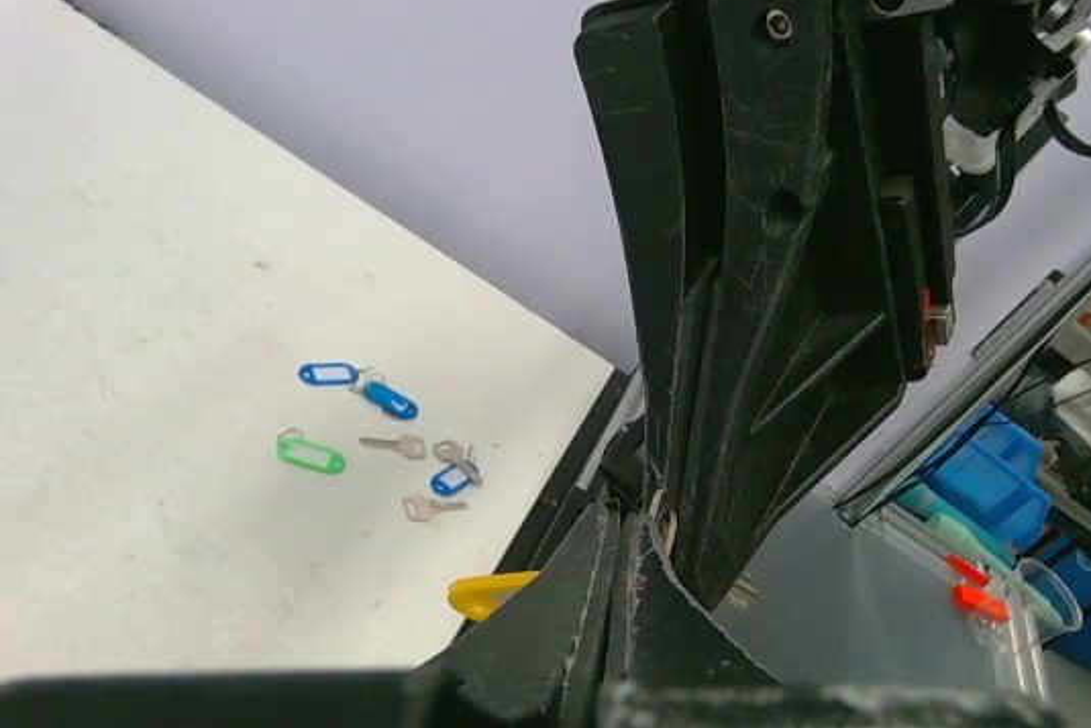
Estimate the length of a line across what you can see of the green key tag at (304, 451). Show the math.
True size: about 5.1 cm
Edge pixels: (277, 438), (341, 470)
Size in the image = sqrt((341 - 277)^2 + (470 - 438)^2) = 72 px
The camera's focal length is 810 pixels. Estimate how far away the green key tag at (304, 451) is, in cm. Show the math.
Distance from the camera = focal length * true size / size in the image = 810 * 5.1 / 72 = 57.4 cm
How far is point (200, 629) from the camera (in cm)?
47.2
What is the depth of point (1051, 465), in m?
1.424
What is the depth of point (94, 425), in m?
0.522
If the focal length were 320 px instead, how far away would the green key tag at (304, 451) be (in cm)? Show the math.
Distance from the camera = focal length * true size / size in the image = 320 * 5.1 / 72 = 22.7 cm
